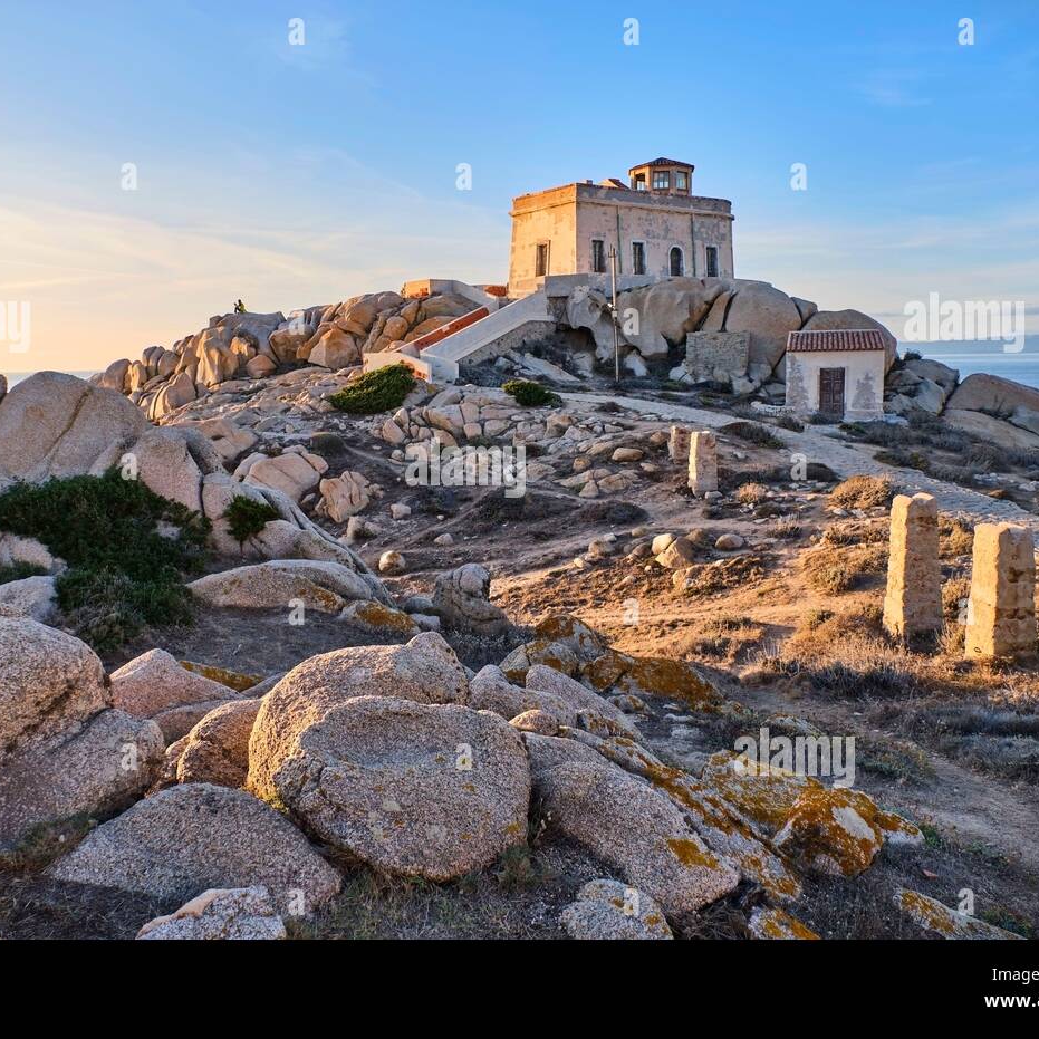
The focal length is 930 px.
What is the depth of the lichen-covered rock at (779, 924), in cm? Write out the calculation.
Edge pixels: (750, 935), (819, 935)
Physical span ≈ 36.6 cm
Apparent span = 819 − 750 = 69 px
Depth = focal length × physical span / apparent span = 930 × 36.6 / 69 = 493.3 cm
